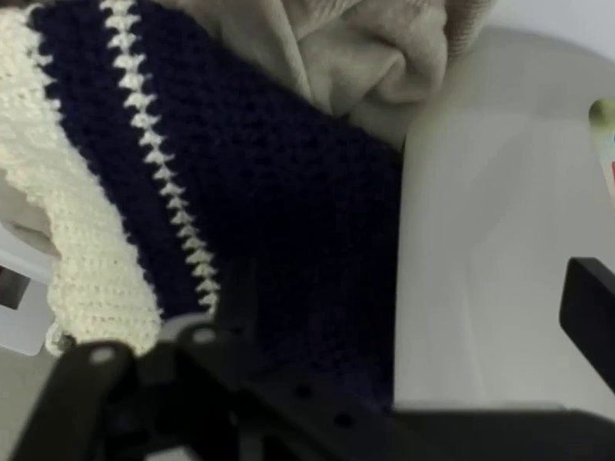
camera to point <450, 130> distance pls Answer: 23.0 cm
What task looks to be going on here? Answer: The gripper seems to be handling or picking up fabric items.
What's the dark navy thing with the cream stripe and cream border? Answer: A knitted or crocheted cloth
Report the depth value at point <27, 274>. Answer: 62.1 cm
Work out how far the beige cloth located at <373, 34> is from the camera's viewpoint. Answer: 22.8 cm
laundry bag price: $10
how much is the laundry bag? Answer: $10
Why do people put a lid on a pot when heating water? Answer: It traps heat so the water boils faster.
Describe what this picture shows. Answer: A close-up from a gripper's camera of a knitted item and a crumpled fabric on a smooth pale surface, with black gripper parts at the edges.
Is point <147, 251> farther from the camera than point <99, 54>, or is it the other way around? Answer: Point <147, 251>
